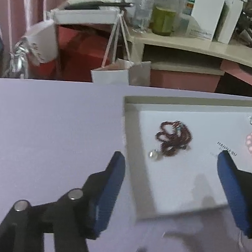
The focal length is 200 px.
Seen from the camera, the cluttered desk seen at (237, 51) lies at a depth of 64.9 centimeters.
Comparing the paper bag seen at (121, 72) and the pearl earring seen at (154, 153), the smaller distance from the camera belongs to the pearl earring.
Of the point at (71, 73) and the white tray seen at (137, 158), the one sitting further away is the point at (71, 73).
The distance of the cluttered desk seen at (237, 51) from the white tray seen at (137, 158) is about 66.1 centimeters.
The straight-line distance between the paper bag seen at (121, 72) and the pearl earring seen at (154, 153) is 37.2 centimeters.
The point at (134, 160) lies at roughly 25.4 centimeters from the camera.
